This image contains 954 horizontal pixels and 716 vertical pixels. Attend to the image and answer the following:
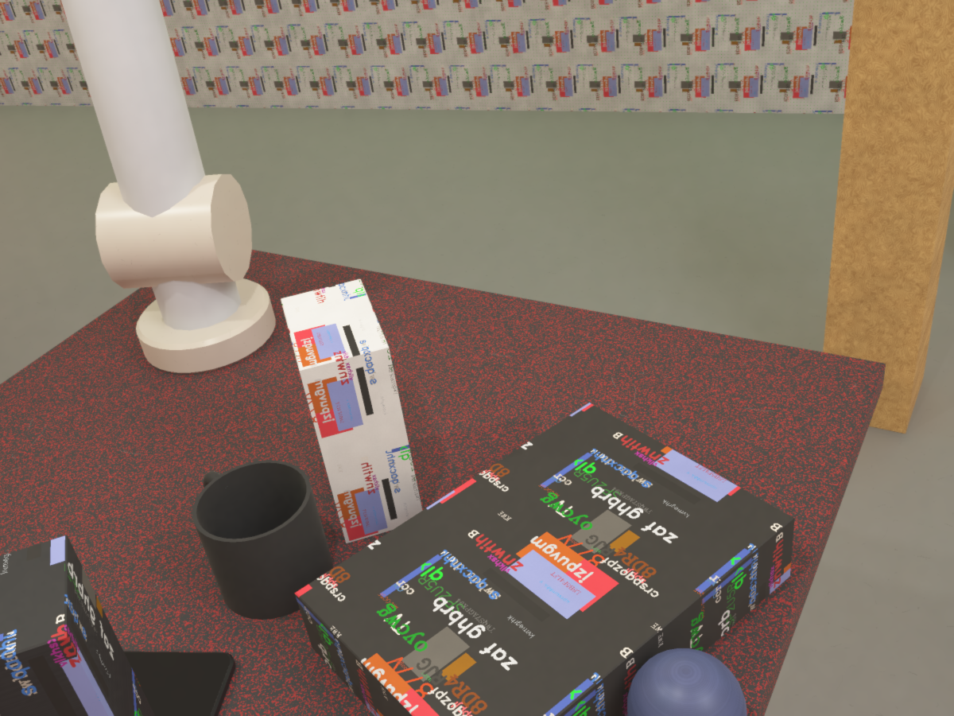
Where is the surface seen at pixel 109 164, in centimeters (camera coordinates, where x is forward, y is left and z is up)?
(350.0, 128.8, 67.8)

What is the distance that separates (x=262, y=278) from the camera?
113.2 cm

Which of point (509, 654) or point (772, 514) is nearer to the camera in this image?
point (509, 654)

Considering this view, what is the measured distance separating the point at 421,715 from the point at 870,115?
52.21 inches

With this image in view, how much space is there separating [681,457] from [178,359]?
51.2 cm

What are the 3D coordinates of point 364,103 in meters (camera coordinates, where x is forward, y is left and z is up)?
(3.635, 0.409, 0.924)

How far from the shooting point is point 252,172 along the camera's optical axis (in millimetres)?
3281

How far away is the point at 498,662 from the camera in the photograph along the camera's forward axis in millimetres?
584

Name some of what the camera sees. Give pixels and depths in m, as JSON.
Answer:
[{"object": "mug", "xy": [271, 556], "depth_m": 0.677}]

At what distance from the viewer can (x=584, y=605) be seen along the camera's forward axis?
0.612m

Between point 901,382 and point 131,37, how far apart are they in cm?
145.2

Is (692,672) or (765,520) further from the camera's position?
(765,520)

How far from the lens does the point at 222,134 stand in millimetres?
3605

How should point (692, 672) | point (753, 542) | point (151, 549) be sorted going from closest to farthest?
1. point (692, 672)
2. point (753, 542)
3. point (151, 549)

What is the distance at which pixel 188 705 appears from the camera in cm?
64.5

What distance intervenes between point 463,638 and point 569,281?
1.903 m

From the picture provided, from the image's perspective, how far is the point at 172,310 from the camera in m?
0.977

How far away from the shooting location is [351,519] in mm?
750
